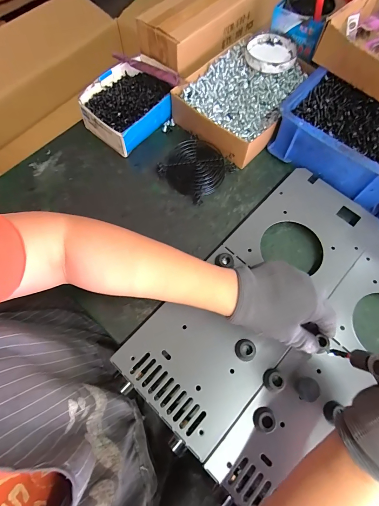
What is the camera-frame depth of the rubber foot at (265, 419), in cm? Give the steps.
Opposite edges: (264, 406), (265, 432)
Real size across the view: about 2.8 cm
Size in the image = sqrt((265 - 264)^2 + (432 - 406)^2) = 26 px
Focal length: about 280 px
Distance from the camera = focal length * real size / size in the image = 280 * 2.8 / 26 = 30.2 cm
